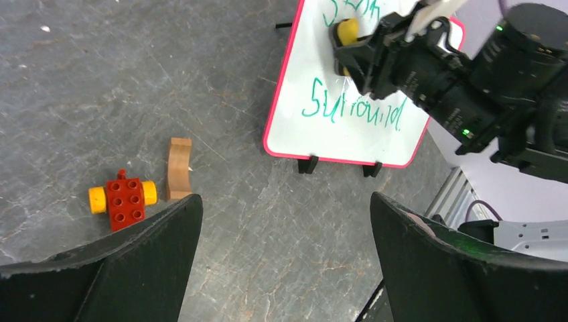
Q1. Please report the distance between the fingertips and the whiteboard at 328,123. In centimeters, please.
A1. Approximately 30.3 centimeters.

